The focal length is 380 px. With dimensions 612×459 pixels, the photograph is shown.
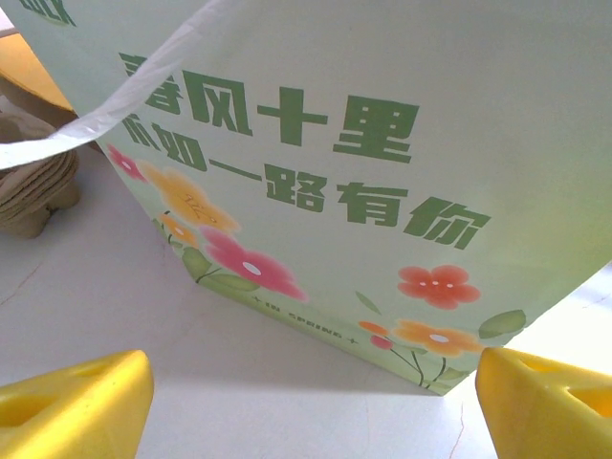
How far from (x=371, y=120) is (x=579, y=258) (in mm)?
66

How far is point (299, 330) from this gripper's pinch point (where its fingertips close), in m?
0.194

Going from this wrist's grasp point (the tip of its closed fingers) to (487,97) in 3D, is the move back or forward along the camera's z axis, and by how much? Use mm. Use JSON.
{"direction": "back", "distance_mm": 19}

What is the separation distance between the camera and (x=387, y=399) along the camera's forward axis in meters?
0.254

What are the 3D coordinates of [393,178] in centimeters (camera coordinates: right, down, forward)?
(2.4, -1.4, 10.3)

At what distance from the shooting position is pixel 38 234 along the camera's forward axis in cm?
34.7

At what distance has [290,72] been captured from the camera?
8.8 centimetres

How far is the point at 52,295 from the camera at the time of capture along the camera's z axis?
1.020 ft

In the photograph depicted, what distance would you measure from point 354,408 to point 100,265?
0.241 m

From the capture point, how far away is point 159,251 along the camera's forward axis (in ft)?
1.085

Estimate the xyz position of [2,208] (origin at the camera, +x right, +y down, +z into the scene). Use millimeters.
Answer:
(-237, -16, 289)

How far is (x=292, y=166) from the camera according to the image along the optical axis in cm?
11.7

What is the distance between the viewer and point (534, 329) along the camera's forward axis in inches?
10.84

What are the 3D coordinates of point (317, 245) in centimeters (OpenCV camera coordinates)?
(0.5, 0.7, 15.2)

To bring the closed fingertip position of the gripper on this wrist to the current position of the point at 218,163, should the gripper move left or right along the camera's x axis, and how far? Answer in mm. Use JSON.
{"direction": "left", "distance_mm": 33}

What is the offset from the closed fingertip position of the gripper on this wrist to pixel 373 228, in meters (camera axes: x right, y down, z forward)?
(0.021, -0.035, 0.032)

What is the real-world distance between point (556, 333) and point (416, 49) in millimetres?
281

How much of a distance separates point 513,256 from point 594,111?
0.050 metres

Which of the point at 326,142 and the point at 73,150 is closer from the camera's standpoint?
the point at 326,142

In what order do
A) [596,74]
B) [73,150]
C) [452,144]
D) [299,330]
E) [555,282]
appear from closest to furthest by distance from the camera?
[596,74] → [452,144] → [555,282] → [299,330] → [73,150]

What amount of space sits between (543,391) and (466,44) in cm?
6.5

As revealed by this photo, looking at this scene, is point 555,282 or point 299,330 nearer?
point 555,282

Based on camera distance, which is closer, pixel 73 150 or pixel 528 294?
pixel 528 294

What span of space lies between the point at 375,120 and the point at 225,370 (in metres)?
0.233

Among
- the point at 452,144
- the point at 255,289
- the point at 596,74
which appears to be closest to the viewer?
the point at 596,74

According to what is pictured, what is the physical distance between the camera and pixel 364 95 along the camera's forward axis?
8.5 cm

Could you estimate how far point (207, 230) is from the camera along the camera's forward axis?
7.79 inches
